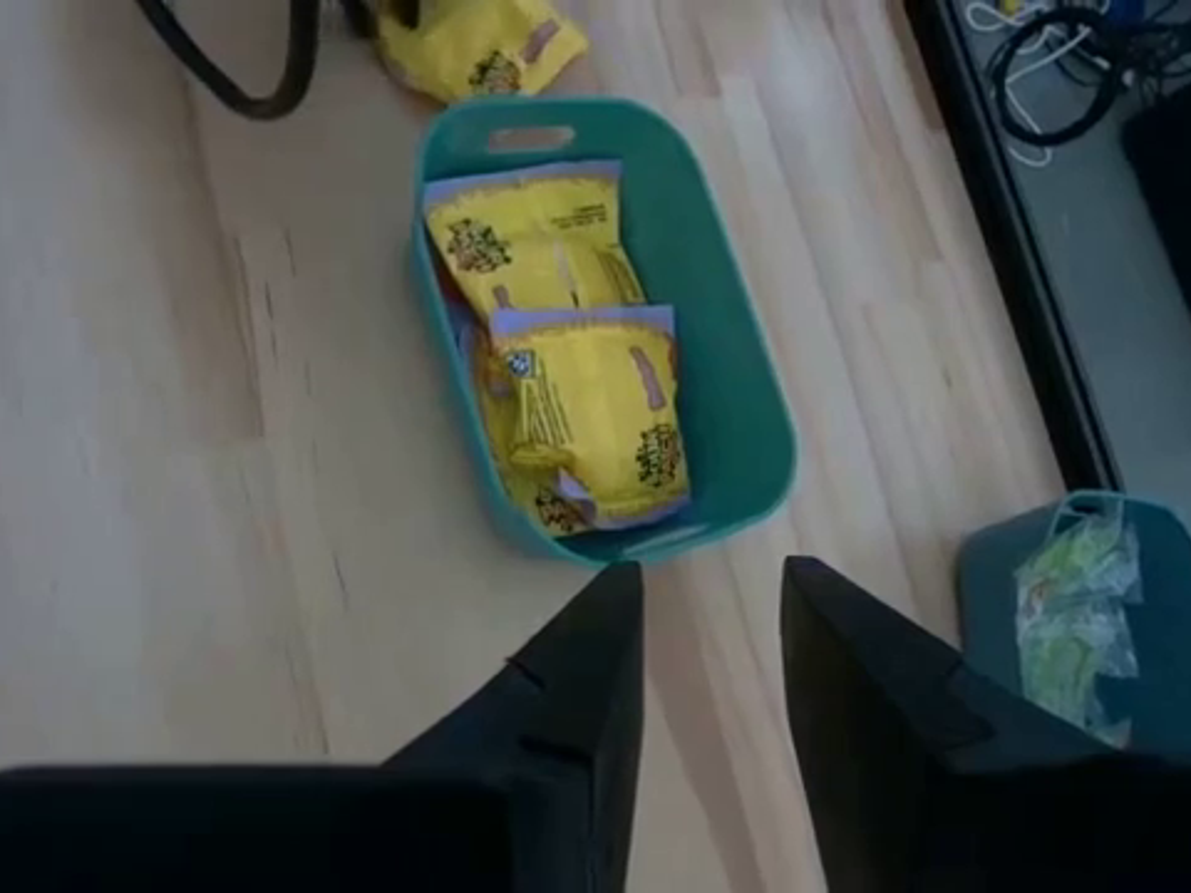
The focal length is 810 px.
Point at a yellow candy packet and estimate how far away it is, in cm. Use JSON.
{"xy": [522, 224], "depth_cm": 29.3}
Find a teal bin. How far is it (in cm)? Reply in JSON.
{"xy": [738, 430], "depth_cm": 29.8}
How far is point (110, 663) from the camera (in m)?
0.229
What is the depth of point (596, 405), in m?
0.281
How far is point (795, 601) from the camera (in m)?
0.091
